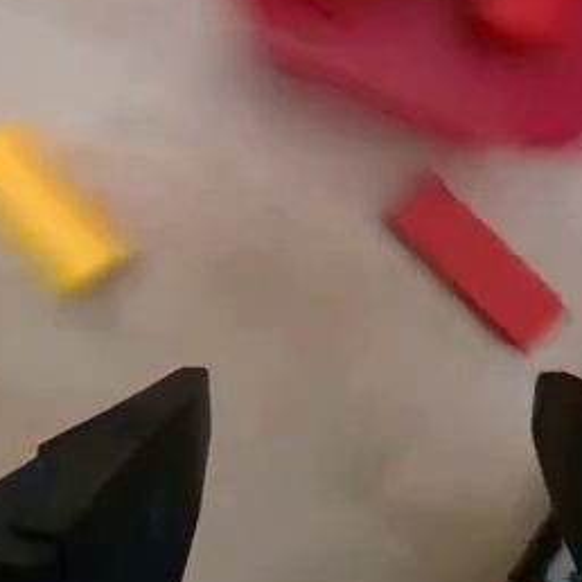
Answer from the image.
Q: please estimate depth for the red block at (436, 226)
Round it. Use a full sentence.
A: Seen from the camera, the red block at (436, 226) lies at a depth of 28 centimetres.
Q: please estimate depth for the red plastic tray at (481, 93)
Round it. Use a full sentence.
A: Seen from the camera, the red plastic tray at (481, 93) lies at a depth of 26 centimetres.
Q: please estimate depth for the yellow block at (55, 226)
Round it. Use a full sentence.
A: Seen from the camera, the yellow block at (55, 226) lies at a depth of 25 centimetres.
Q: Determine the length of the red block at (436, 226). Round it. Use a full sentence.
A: The real-world length of the red block at (436, 226) comes to approximately 8 centimetres.
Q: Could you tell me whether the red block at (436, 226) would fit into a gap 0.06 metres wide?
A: Yes
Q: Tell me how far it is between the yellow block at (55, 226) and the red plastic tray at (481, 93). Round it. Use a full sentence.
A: The Euclidean distance from the yellow block at (55, 226) to the red plastic tray at (481, 93) measures 16 centimetres.
